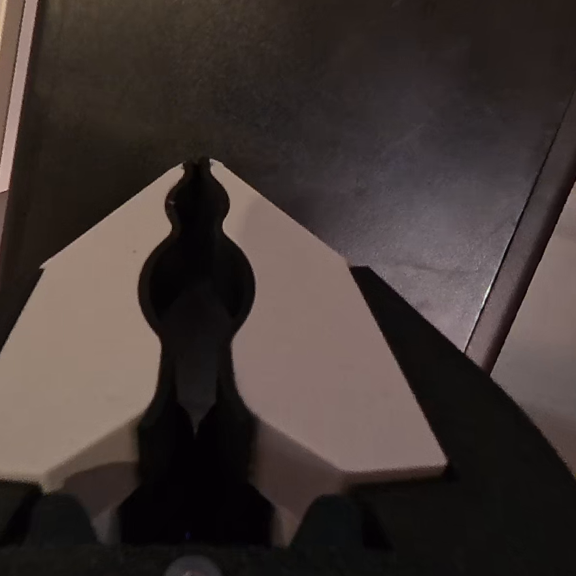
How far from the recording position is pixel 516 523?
0.068m

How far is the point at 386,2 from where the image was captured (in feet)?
0.447

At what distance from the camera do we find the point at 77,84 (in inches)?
5.27

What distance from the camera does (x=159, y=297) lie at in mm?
98

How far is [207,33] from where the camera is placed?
13.3 cm

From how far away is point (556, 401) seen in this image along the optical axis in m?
0.455

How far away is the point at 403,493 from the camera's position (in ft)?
0.225

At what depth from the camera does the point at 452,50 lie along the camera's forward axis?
0.143 metres
